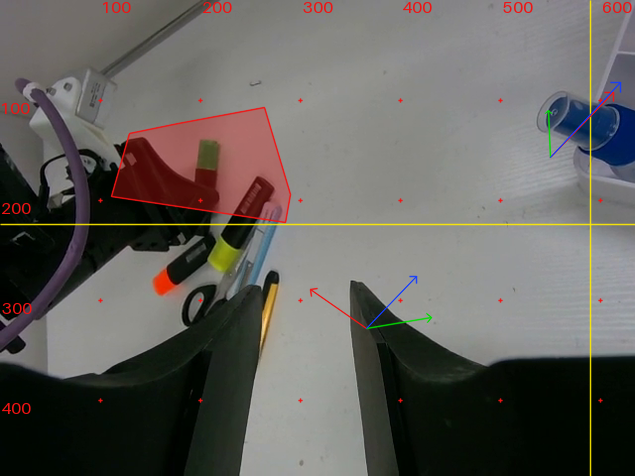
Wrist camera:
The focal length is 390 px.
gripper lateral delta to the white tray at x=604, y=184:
Right by 14 centimeters
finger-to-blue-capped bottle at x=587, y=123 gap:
13 centimeters
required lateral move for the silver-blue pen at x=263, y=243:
Left
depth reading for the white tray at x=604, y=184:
19 centimeters
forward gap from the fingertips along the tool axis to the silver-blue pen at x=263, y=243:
16 centimeters
